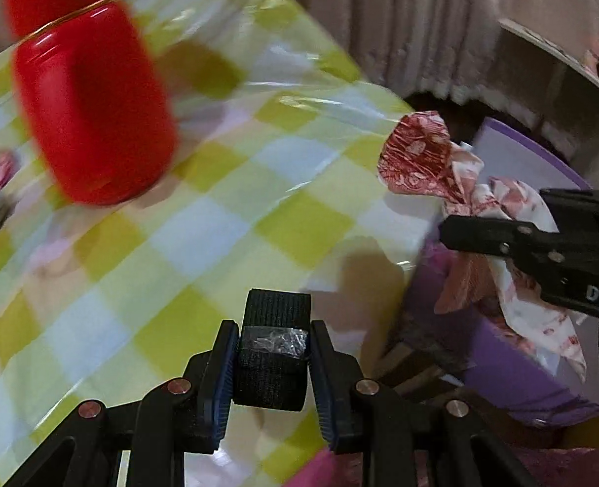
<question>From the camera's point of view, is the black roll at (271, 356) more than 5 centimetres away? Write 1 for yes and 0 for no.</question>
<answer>1</answer>
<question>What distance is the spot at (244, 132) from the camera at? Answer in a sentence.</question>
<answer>The estimated depth of the spot at (244, 132) from the camera is 28.7 centimetres.</answer>
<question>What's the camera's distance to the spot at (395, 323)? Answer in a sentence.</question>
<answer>The z-distance from the camera to the spot at (395, 323) is 19.3 centimetres.</answer>
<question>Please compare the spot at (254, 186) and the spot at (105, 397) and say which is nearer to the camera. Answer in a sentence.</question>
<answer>From the camera's viewpoint, the closer of the spot at (254, 186) and the spot at (105, 397) is the spot at (105, 397).</answer>
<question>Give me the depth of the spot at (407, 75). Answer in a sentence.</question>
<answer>Along the camera's viewing axis, the spot at (407, 75) is 126.9 centimetres out.</answer>
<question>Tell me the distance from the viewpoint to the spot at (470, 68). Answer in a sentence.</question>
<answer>Seen from the camera, the spot at (470, 68) lies at a depth of 127.5 centimetres.</answer>
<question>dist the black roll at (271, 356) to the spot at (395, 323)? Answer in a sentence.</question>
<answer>Taking depth into account, the black roll at (271, 356) and the spot at (395, 323) are 11.5 centimetres apart.</answer>
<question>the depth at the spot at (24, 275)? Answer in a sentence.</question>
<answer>The depth at the spot at (24, 275) is 18.2 centimetres.</answer>
